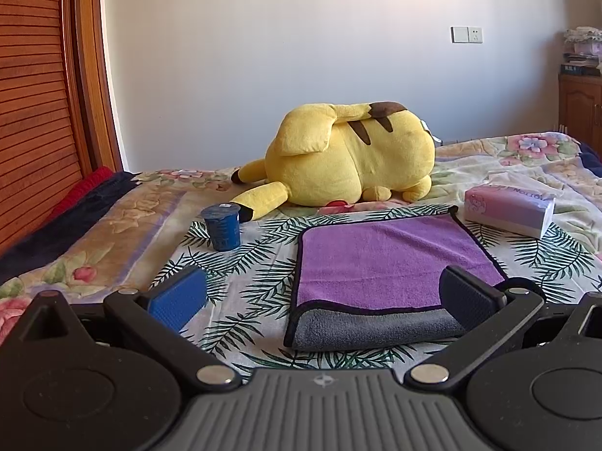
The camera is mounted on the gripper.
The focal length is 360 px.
Photographed from the same distance, which would take up fewer pixels in the image, the yellow plush toy or the pink tissue pack?
the pink tissue pack
Looking from the camera, where would a wedge on the blue cup stop it from drifting sideways into the pink tissue pack, left or right?
right
Could the robot's hand more easily wrap fully around the blue cup than around the yellow plush toy?
yes
If air were blown at the pink tissue pack from the outside inward toward the photo's middle, which way would the pink tissue pack be pushed, right or left?
left
If the yellow plush toy were in the middle of the frame, which direction, right or left, would the camera turn to put the blue cup there instead?
left
